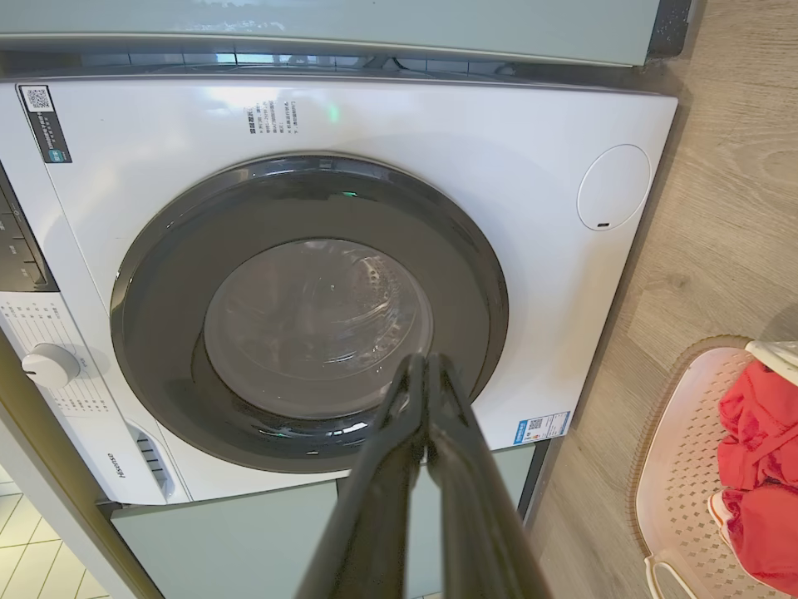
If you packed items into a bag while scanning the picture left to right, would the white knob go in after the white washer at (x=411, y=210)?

no

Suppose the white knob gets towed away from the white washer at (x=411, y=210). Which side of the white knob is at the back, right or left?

right

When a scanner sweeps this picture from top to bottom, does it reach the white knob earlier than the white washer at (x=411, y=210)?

no

